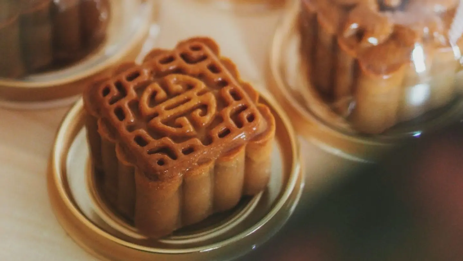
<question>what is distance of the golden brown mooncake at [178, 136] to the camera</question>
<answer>I'd say 26.4 centimeters.</answer>
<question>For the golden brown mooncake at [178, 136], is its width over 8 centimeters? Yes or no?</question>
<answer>no</answer>
